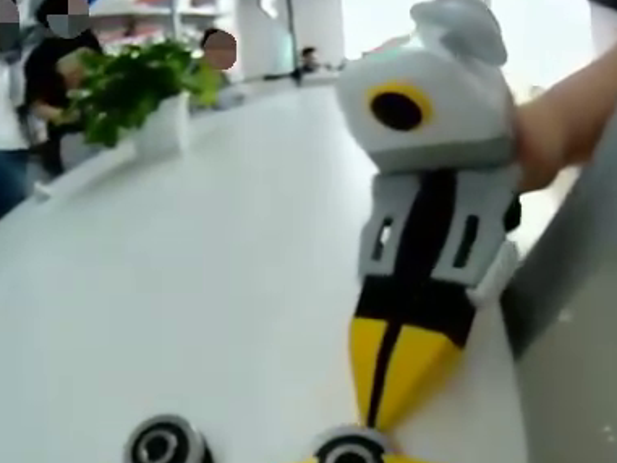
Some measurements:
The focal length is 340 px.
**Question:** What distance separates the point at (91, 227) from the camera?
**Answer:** 436 mm.

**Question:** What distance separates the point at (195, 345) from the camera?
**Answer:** 203 mm.

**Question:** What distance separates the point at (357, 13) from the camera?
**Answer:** 4211 mm.

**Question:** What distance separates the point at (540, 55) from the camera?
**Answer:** 3479 mm.

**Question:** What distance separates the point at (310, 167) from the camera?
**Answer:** 477 mm.

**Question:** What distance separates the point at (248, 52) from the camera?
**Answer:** 4503 mm.

